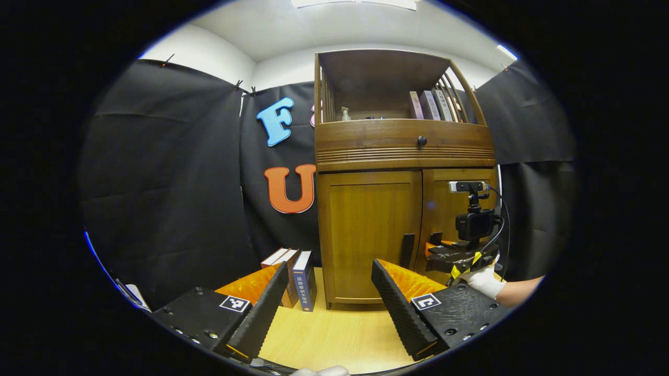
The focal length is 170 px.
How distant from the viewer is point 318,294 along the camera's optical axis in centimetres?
58.1

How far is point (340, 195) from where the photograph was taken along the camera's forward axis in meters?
0.406

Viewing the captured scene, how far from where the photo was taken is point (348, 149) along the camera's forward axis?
39.1cm

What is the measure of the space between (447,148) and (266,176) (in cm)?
88.8

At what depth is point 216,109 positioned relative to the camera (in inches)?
26.64

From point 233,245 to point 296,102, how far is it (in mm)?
1021

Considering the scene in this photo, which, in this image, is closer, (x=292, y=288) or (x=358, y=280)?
(x=358, y=280)

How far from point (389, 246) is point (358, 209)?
145mm

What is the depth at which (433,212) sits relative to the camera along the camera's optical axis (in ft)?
1.213

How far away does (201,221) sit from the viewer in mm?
620

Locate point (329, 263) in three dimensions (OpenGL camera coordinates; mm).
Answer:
(-8, -237, -434)

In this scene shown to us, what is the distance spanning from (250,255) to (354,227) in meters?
0.809

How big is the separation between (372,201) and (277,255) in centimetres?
39.7

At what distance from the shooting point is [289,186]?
90.4 centimetres

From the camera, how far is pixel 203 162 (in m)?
0.649

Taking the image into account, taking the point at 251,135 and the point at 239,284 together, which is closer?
the point at 239,284

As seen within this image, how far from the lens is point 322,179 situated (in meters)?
0.408

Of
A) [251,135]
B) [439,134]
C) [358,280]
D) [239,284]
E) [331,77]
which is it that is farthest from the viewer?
[251,135]

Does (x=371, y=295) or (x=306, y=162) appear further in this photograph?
(x=306, y=162)

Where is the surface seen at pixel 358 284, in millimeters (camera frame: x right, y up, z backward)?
(80, -326, -430)

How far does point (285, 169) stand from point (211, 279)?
0.819 metres

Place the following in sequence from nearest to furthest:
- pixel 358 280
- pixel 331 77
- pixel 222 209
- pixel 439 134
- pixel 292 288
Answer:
pixel 439 134 < pixel 358 280 < pixel 292 288 < pixel 331 77 < pixel 222 209

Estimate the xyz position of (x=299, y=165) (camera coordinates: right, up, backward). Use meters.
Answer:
(-0.177, 0.150, -0.887)
